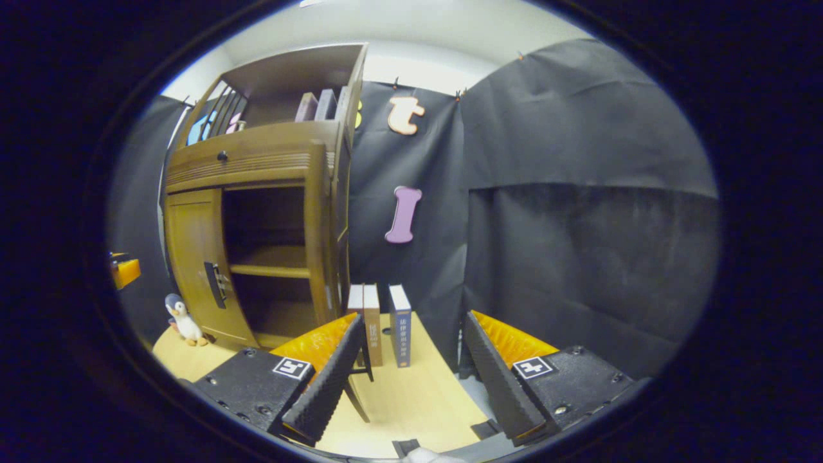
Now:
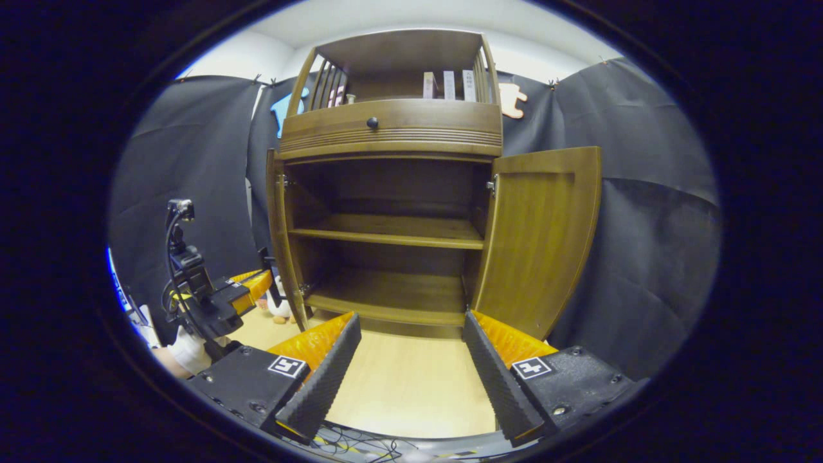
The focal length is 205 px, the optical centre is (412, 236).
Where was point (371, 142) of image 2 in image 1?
[221, 175]
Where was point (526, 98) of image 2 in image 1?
[423, 111]
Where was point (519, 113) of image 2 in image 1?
[413, 128]
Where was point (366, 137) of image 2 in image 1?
[218, 170]
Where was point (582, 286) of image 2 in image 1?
[489, 301]
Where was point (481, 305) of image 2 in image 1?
hidden
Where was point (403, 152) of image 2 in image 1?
[244, 183]
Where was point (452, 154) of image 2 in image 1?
[282, 181]
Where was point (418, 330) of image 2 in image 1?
hidden
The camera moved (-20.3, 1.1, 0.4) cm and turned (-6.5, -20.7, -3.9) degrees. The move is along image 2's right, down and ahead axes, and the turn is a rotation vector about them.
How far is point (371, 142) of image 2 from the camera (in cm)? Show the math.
Match in image 1: (221, 175)
Lens distortion: too large to triangulate
Estimated depth ~ 40.2 cm
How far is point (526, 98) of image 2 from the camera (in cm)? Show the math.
Match in image 1: (423, 111)
Lens distortion: too large to triangulate
Estimated depth ~ 76.7 cm
